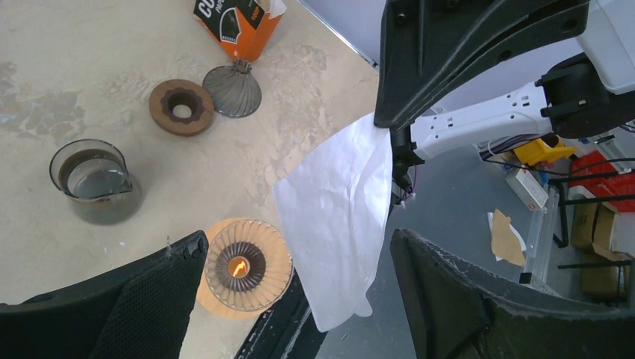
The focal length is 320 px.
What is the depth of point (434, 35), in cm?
17.8
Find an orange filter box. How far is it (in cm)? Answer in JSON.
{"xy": [239, 22], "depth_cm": 56.0}
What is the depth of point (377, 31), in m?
0.768
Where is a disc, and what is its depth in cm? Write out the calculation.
Position in the image: (177, 93)
Opposite edges: (150, 107), (213, 107)
Size in pixels = 213 - 150 = 63 px
Actual size: about 9.7 cm
Distance from the camera = focal length * actual size / size in pixels = 320 * 9.7 / 63 = 49.3 cm
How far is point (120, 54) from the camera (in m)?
0.537
